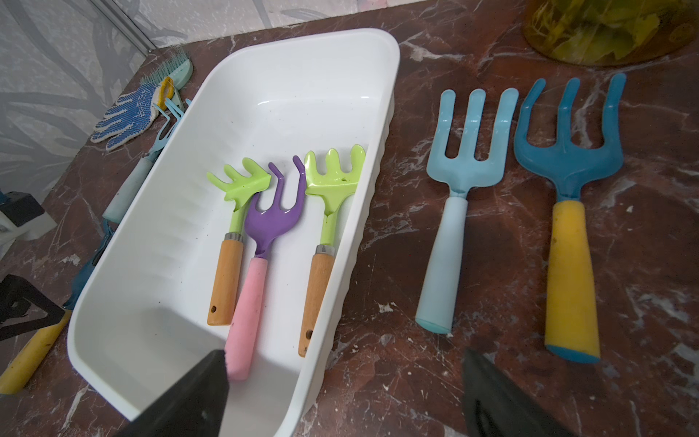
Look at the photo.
* **the yellow handle located at x=571, y=305 lateral displacement from the jaws:** 5.8 inches right
* **hand-cam up/down offset from the gripper axis to the white storage box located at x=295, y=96:** 3.1 inches up
* **the yellow handle located at x=571, y=305 camera distance:** 6.2 inches
* **end effector to the white storage box axial:** 12.3 inches
* **the white storage box lateral offset from jaws:** 2.7 inches left
